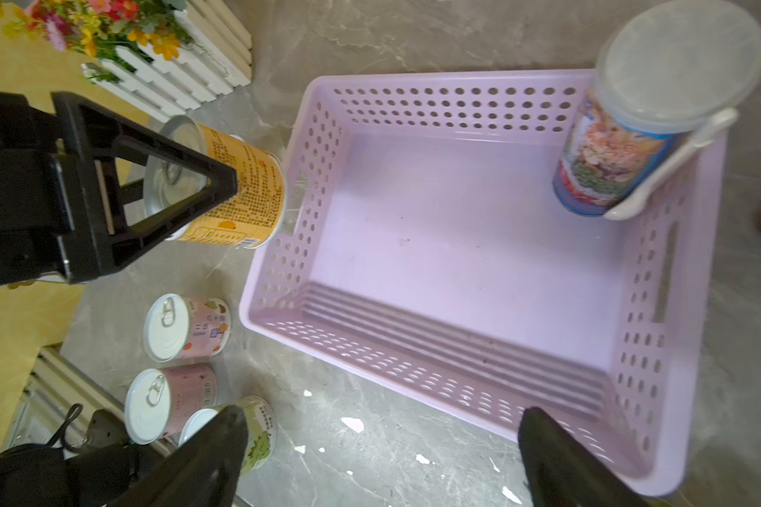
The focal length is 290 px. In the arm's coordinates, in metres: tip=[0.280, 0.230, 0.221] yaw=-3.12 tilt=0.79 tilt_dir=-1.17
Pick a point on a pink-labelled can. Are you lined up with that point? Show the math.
Pink-labelled can: pixel (169, 391)
Where the gripper would land if lowered straight down: (454, 365)
Error right in the picture ≈ -0.305 m
Error up in the picture ≈ -0.032 m
Picture right, in the arm's axes = (cos(yaw), sin(yaw)) = (cos(-3.12), sin(-3.12)) = (-1.000, -0.022)
Picture up, in the arm's axes = (-sin(yaw), cos(yaw)) = (0.022, -1.000)
Move = error right × picture right + error up × picture up = -0.305 × (-1.000, -0.022) + (-0.032) × (0.022, -1.000) = (0.304, 0.039) m
Goal = tip + move = (0.280, 0.230) + (0.304, 0.039) = (0.584, 0.269) m
Distance to move = √(0.304² + 0.039²) = 0.306 m
Lined up (within 0.02 m)? 0.306 ≥ 0.02, so no
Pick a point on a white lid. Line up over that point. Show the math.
White lid: pixel (146, 410)
Where the gripper would land if lowered straight down: (454, 365)
Error right in the picture ≈ -0.338 m
Error up in the picture ≈ -0.053 m
Picture right, in the arm's axes = (cos(yaw), sin(yaw)) = (cos(-3.12), sin(-3.12)) = (-1.000, -0.022)
Picture up, in the arm's axes = (-sin(yaw), cos(yaw)) = (0.022, -1.000)
Move = error right × picture right + error up × picture up = -0.338 × (-1.000, -0.022) + (-0.053) × (0.022, -1.000) = (0.337, 0.060) m
Goal = tip + move = (0.280, 0.230) + (0.337, 0.060) = (0.617, 0.290) m
Distance to move = √(0.337² + 0.060²) = 0.342 m
Already lined up (within 0.02 m)? 0.342 ≥ 0.02, so no
